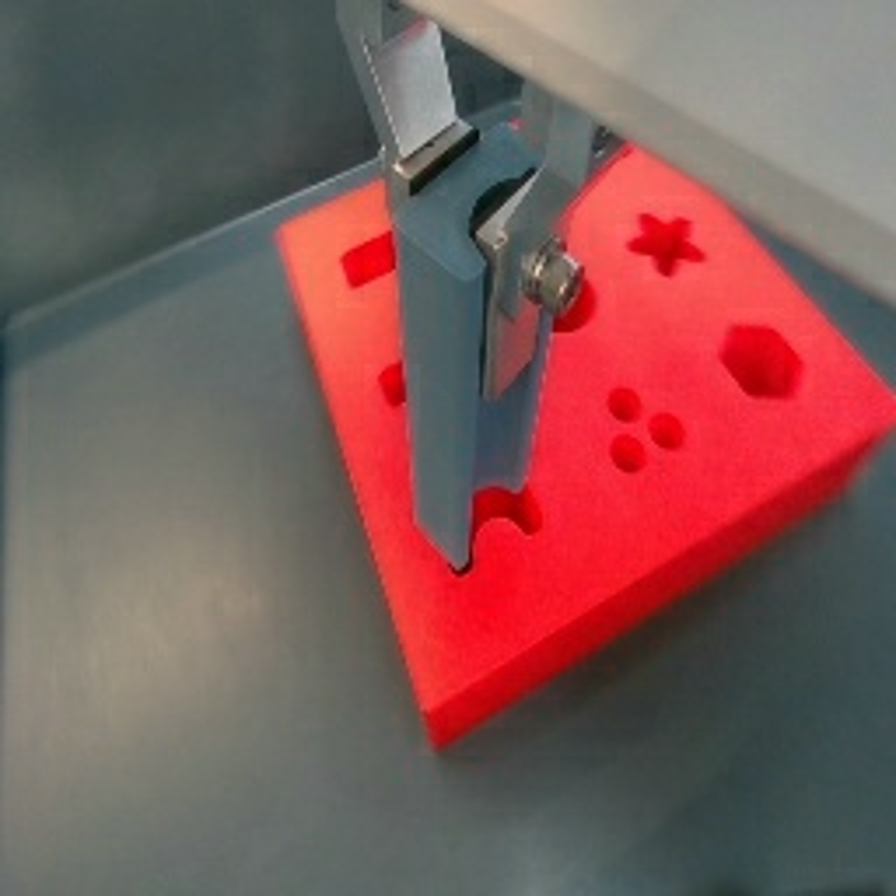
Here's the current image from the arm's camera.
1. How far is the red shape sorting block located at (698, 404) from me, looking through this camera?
About 0.241 metres.
